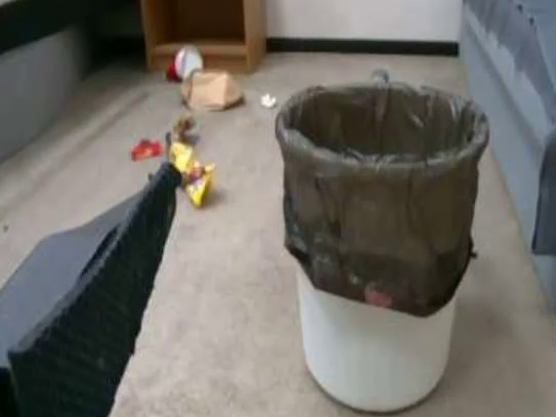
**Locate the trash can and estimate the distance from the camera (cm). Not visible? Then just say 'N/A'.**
(x=379, y=243), 50.7 cm

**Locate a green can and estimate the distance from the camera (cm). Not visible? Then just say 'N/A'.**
N/A

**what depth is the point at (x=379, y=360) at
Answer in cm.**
55.5

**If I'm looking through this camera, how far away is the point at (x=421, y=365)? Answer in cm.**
56.6

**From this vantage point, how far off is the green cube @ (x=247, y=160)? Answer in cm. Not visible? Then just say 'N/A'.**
N/A

